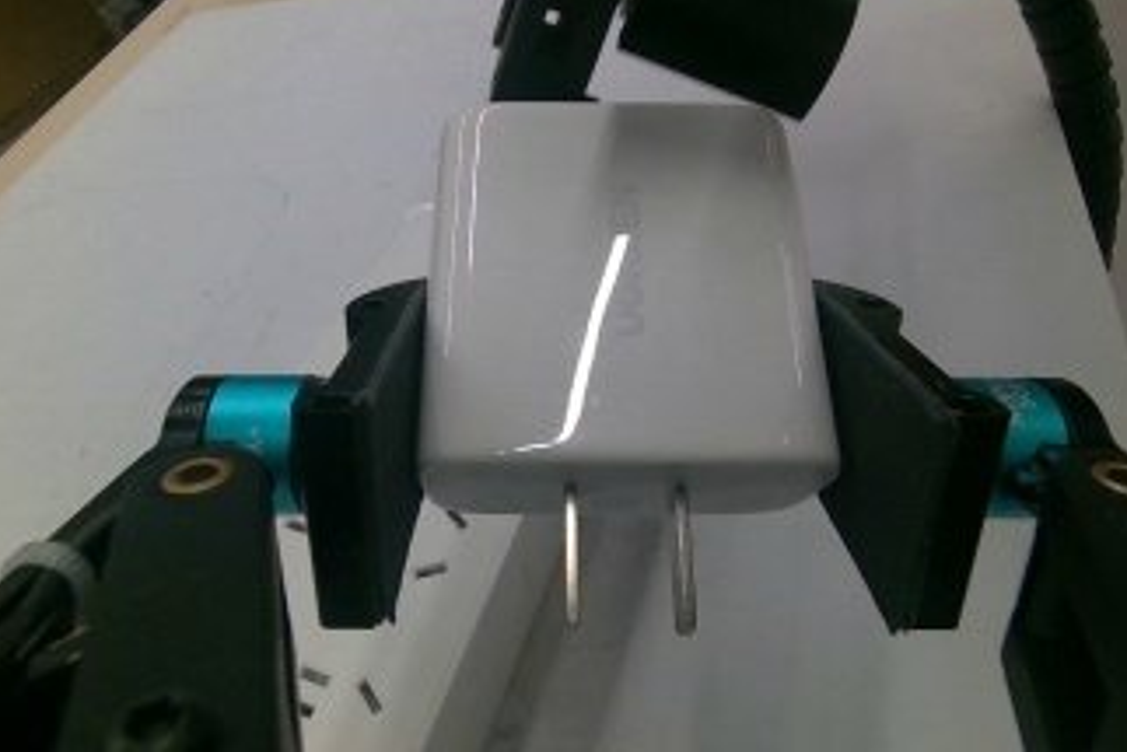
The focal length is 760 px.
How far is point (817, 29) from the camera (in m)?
0.10
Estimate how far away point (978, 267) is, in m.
0.23
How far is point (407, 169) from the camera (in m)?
0.34
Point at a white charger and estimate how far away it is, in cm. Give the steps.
Pixel: (624, 389)
Edges: (425, 369), (824, 369)
Span in pixels = 824 - 425 = 399 px
Physical span: about 4.2 cm
Depth = focal length * physical span / span in pixels = 760 * 4.2 / 399 = 8.0 cm
